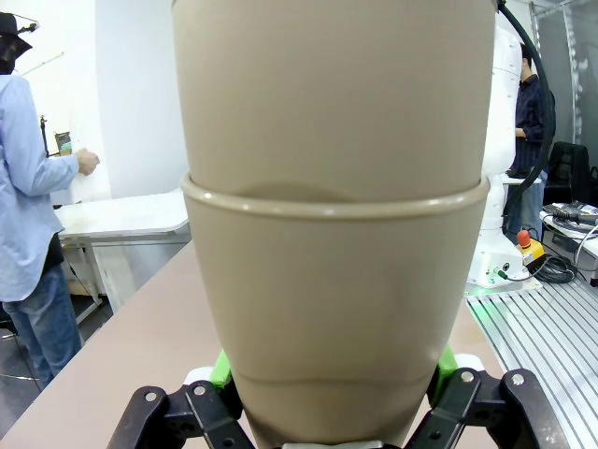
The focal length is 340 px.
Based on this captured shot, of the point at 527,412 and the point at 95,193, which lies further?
the point at 95,193

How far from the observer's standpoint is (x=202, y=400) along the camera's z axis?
89 mm

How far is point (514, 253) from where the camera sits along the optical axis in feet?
2.542

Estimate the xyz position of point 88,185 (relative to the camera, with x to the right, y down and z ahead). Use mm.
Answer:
(-1311, -279, 1802)

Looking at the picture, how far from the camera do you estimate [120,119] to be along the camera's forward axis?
1.891 m

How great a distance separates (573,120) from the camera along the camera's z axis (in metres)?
2.609

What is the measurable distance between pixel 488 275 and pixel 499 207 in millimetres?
175

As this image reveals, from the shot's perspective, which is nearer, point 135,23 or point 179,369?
point 179,369

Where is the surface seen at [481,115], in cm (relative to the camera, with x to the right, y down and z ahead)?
(3.5, -2.2, 5.6)

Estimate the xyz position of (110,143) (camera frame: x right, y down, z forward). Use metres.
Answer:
(-1.167, -0.538, 1.818)

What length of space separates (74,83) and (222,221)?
88.62 inches

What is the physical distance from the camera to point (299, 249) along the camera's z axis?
60 mm

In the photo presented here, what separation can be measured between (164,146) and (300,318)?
2728 millimetres

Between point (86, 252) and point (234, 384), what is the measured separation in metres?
2.729

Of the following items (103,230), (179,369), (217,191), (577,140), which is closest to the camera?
(217,191)

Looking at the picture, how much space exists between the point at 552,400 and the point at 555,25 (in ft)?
13.652

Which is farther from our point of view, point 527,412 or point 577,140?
point 577,140

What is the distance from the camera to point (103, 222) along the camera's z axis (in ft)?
4.109

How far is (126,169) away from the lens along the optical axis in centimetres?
199.0

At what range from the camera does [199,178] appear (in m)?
0.065

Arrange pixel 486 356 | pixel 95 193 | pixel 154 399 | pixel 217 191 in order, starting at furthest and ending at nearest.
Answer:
1. pixel 95 193
2. pixel 486 356
3. pixel 154 399
4. pixel 217 191

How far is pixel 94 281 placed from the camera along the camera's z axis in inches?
92.71

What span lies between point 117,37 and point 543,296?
2555mm
